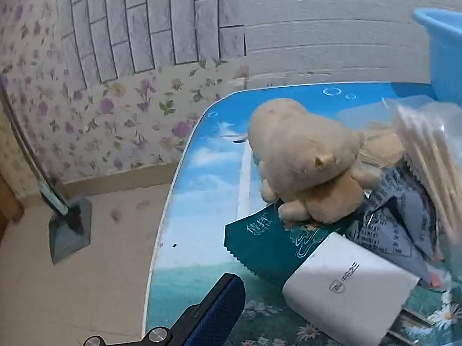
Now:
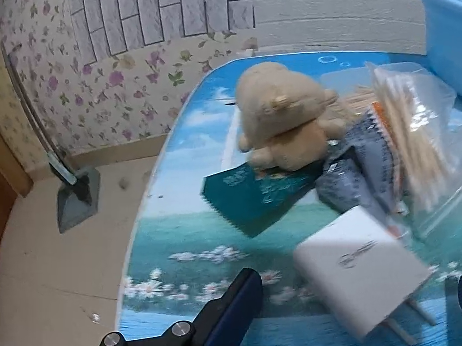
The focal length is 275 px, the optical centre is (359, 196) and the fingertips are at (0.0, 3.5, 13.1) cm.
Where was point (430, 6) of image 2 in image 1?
[435, 35]
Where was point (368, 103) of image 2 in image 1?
[388, 141]
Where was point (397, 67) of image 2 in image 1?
[411, 101]
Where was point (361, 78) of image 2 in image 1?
[376, 114]
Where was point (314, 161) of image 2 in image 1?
[351, 213]
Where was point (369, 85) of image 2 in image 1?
[385, 121]
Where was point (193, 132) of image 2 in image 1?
[201, 173]
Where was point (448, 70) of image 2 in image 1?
[455, 100]
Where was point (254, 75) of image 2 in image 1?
[271, 117]
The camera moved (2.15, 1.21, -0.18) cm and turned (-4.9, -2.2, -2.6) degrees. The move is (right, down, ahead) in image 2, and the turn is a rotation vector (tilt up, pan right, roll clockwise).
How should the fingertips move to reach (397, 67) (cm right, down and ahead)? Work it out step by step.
Same point in image 1: (411, 101)
Lens distortion: significant, but it mostly cancels in the depth
Without the rotation = (411, 101) rotated by (4.9, 2.2, 2.6) degrees = (429, 76)
Disparity in x = 429 - 397 = 32 px
Pixels from centre = 429 - 359 = 70 px
Depth = (focal length * move right - pixels from centre * move ahead) / disparity = (275 * 2.15 - 70 * (-0.18)) / 32 = (591.25 - (-12.6)) / 32 = 603.85 / 32 = 18.9 cm
Right of the camera ~ 2.9 cm
Down from the camera ~ -9.7 cm
From the fingertips = (right, down, depth) - fingertips = (2.9, -9.7, 18.9) - (0.0, 3.5, 13.1) = (2.9, -13.2, 5.8) cm
If I closed now, would that point be between the fingertips? no
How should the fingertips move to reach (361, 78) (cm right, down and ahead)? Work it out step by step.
Same point in image 1: (376, 114)
Lens distortion: small
Without the rotation = (376, 114) rotated by (4.9, 2.2, 2.6) degrees = (392, 88)
Disparity in x = 392 - 361 = 31 px
Pixels from centre = 392 - 359 = 33 px
Depth = (focal length * move right - pixels from centre * move ahead) / disparity = (275 * 2.15 - 33 * (-0.18)) / 31 = (591.25 - (-5.94)) / 31 = 597.19 / 31 = 19.3 cm
Right of the camera ~ 0.2 cm
Down from the camera ~ -8.9 cm
From the fingertips = (right, down, depth) - fingertips = (0.2, -8.9, 19.3) - (0.0, 3.5, 13.1) = (0.2, -12.4, 6.2) cm
If I closed now, would that point be between the fingertips? no
